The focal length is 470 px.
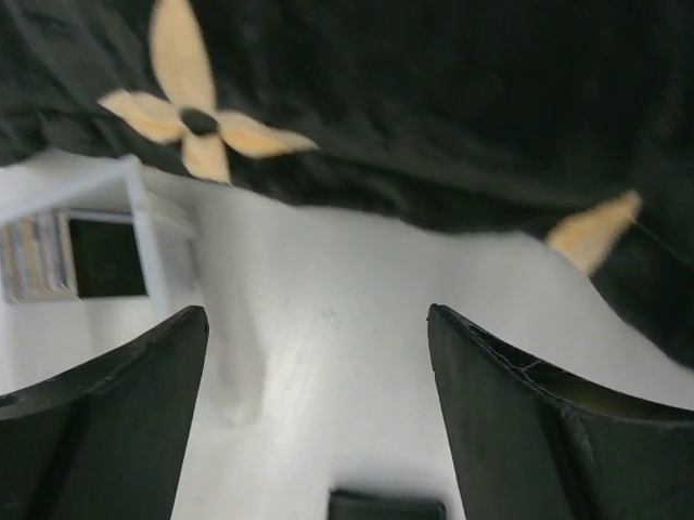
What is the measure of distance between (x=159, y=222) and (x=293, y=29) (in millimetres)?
158

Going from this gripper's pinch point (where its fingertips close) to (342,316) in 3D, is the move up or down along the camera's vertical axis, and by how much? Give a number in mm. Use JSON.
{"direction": "down", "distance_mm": 23}

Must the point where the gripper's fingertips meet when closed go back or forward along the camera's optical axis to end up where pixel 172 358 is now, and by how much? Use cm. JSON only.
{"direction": "back", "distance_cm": 3.9}

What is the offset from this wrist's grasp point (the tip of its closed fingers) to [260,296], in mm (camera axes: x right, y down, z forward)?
(-53, 9, 192)

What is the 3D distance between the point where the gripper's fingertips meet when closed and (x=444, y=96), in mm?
115

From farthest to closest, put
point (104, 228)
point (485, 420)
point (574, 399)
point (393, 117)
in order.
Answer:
point (104, 228) → point (393, 117) → point (485, 420) → point (574, 399)

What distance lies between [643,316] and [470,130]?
12.7 centimetres

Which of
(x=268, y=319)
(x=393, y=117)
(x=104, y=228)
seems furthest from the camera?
(x=268, y=319)

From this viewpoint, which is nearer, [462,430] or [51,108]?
[462,430]

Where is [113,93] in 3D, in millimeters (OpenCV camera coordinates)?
(-147, -105, 285)

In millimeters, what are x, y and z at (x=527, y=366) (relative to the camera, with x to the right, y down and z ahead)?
(36, 21, 96)

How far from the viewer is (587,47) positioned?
0.562ft

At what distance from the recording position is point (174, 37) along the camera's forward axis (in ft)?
0.736

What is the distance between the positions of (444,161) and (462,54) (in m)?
0.056

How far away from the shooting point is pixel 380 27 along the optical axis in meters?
0.190

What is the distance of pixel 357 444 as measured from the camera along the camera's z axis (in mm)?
314

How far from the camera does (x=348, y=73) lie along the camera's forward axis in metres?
0.208

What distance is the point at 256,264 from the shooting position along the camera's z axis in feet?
1.135

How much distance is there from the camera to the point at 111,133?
313mm

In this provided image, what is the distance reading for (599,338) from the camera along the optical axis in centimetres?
30.4

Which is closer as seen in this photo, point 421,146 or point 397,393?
point 421,146

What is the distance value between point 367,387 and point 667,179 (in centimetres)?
20.7

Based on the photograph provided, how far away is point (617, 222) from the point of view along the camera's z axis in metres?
0.241

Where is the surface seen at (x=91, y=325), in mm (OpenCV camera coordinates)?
(-201, 52, 356)

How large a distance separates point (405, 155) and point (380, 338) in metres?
0.137

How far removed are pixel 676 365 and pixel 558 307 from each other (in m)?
0.073
